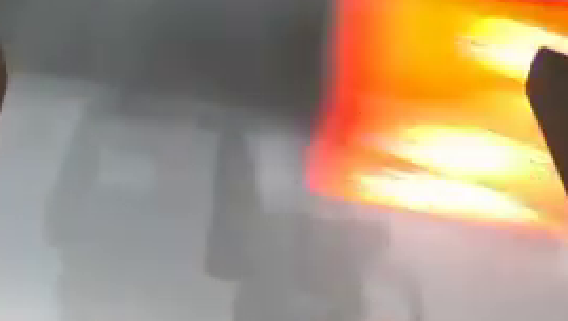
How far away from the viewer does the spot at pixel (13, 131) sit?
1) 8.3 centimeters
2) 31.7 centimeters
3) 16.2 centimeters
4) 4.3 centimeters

2

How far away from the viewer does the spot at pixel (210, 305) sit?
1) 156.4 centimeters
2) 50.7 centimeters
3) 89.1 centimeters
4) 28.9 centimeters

4

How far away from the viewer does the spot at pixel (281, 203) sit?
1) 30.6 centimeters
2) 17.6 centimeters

1

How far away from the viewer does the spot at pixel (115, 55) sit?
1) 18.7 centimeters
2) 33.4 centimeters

2

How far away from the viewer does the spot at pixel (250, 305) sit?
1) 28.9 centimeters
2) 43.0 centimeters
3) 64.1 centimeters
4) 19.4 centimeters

1

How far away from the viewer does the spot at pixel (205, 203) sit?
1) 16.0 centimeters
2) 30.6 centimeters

2

